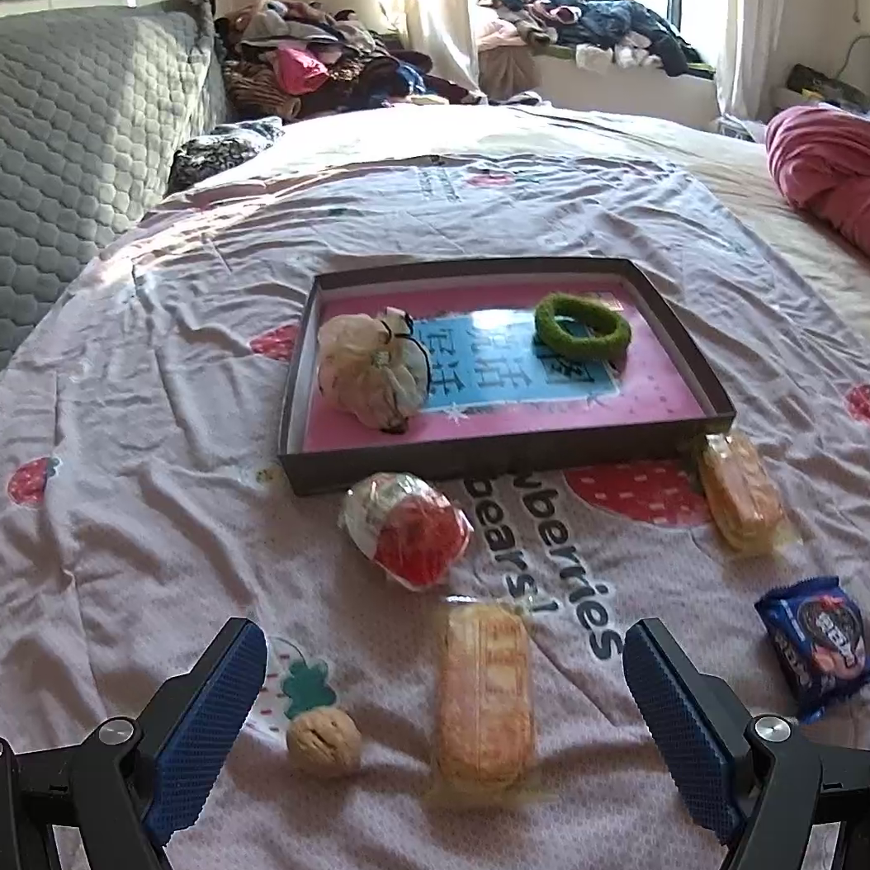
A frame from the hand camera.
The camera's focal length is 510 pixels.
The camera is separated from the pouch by 338 millimeters.
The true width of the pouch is 76 millimeters.
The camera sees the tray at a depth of 319 millimeters.
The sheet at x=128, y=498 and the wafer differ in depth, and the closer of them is the wafer.
